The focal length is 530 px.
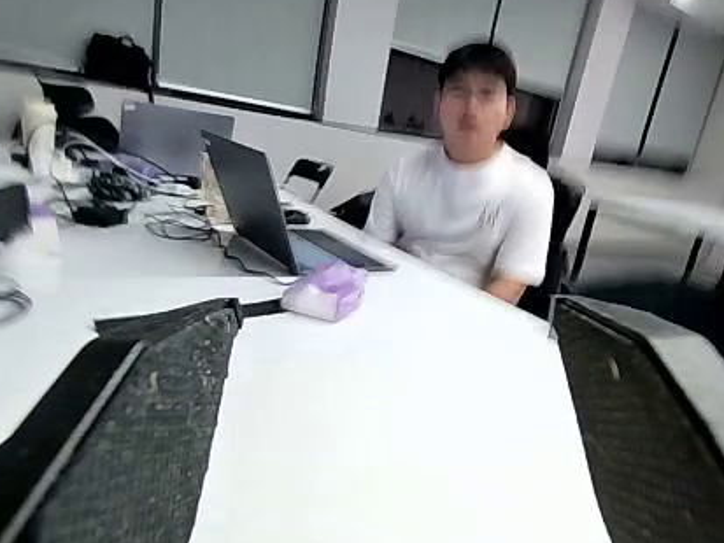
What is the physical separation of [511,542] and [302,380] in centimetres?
26.9

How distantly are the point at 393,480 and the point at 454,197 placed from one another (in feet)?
2.457

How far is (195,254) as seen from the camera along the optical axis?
37.44 inches

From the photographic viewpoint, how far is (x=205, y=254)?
0.957m

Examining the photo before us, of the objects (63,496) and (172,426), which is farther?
(172,426)

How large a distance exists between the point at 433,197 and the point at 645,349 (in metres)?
1.065

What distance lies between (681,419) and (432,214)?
1.071 metres

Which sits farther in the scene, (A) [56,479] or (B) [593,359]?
(B) [593,359]

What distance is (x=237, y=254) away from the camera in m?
0.970

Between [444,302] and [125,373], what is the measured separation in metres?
0.790

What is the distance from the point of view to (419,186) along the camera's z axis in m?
1.133

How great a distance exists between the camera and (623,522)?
7.2 centimetres

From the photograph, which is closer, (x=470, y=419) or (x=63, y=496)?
(x=63, y=496)

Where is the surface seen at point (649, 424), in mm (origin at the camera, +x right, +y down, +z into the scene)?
(36, 19, 65)

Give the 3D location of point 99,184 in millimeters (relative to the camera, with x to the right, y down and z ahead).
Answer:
(-598, -197, 1241)

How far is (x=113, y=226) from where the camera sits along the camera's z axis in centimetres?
107.0

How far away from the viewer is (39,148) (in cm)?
138.1

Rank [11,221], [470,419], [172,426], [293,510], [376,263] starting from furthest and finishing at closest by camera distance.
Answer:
[376,263]
[11,221]
[470,419]
[293,510]
[172,426]

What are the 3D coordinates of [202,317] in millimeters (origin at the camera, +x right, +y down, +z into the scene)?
(-26, 8, 86)

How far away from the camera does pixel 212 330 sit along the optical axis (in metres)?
0.089

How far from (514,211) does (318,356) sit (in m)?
0.599

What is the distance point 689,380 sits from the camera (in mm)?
62

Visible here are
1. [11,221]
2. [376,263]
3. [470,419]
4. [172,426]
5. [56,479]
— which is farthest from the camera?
[376,263]
